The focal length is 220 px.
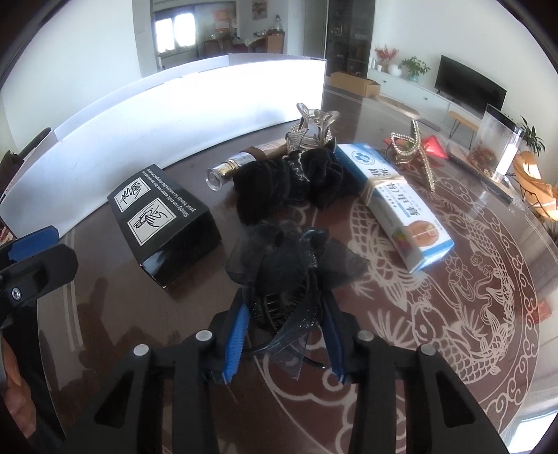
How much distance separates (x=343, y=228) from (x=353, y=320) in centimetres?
8.7

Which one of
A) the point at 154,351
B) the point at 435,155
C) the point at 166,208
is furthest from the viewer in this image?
the point at 435,155

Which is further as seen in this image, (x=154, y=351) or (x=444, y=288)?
(x=444, y=288)

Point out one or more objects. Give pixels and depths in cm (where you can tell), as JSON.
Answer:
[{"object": "black velvet scrunchie", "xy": [289, 182], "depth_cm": 15.4}, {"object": "gauzy bow", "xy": [289, 258]}, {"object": "pearl hair clip", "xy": [415, 154], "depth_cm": 19.5}, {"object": "clear container", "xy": [495, 147]}, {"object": "small silver-capped bottle", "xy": [237, 164]}]

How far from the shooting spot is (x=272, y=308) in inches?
3.99

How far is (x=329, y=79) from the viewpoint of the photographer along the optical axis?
8.018ft

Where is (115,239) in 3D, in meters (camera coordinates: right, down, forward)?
(-0.155, 0.000, 0.154)

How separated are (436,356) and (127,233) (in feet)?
0.588

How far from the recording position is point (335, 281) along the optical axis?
0.107 m

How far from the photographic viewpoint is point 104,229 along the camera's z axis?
16.1cm

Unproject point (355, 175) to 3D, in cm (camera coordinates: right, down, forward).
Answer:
(6.4, -5.7, 17.9)

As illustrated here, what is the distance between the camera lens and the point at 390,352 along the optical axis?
6.4 cm

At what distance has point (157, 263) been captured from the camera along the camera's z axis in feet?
0.374

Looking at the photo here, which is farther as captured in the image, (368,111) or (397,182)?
(368,111)

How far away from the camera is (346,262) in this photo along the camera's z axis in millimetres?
110

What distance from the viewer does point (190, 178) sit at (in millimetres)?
202

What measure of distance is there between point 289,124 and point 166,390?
329 mm
